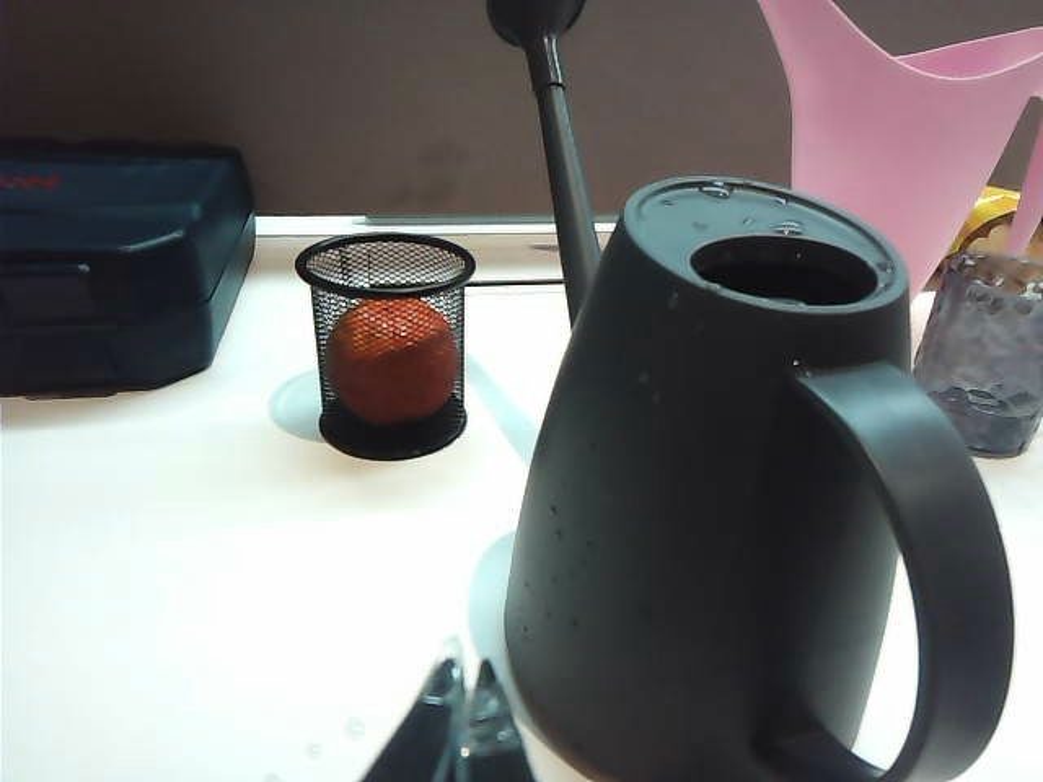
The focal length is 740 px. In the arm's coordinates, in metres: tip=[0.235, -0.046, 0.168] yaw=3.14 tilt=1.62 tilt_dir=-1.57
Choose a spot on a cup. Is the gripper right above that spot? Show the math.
Cup: at (980, 357)
Going straight down, the gripper lands: below the picture
Offset right in the picture ≈ 0.251 m
Offset up in the picture ≈ 0.307 m
Picture right, in the arm's axes = (cos(yaw), sin(yaw)) = (cos(3.14), sin(3.14)) = (-1.000, 0.002)
Picture up, in the arm's axes = (-sin(yaw), cos(yaw)) = (-0.002, -1.000)
Move = offset right * picture right + offset up * picture up = 0.251 * (-1.000, 0.002) + 0.307 * (-0.002, -1.000) = (-0.252, -0.306) m
Target = tip + move = (0.235, -0.046) + (-0.252, -0.306) = (-0.017, -0.352) m
Distance to move = sqrt((-0.252)^2 + (-0.306)^2) = 0.396 m
Lined up (within 0.02 m)? 0.396 >= 0.02, so no
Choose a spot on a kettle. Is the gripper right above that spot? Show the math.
Kettle: at (743, 455)
Going straight down, the gripper lands: below the picture
Offset right in the picture ≈ 0.061 m
Offset up in the picture ≈ 0.092 m
Picture right, in the arm's axes = (cos(yaw), sin(yaw)) = (cos(3.14), sin(3.14)) = (-1.000, 0.002)
Picture up, in the arm's axes = (-sin(yaw), cos(yaw)) = (-0.002, -1.000)
Move = offset right * picture right + offset up * picture up = 0.061 * (-1.000, 0.002) + 0.092 * (-0.002, -1.000) = (-0.061, -0.092) m
Target = tip + move = (0.235, -0.046) + (-0.061, -0.092) = (0.174, -0.138) m
Distance to move = sqrt((-0.061)^2 + (-0.092)^2) = 0.110 m
Lined up (within 0.02 m)? 0.110 >= 0.02, so no
